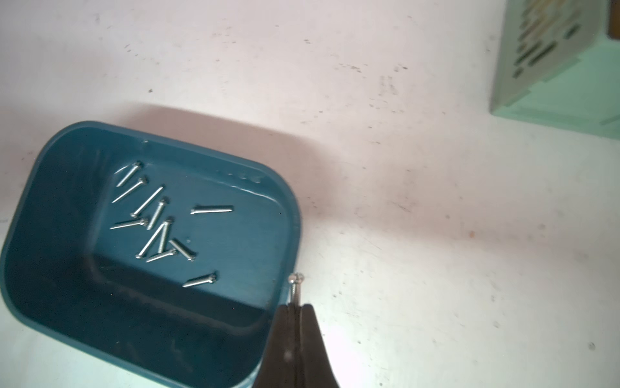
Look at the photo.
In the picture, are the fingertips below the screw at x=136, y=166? yes
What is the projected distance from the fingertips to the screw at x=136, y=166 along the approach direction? 6.8 in
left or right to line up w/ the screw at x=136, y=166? left
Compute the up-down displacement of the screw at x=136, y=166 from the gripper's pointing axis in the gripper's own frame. up: 0.1 in
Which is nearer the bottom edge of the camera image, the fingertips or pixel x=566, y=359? pixel x=566, y=359
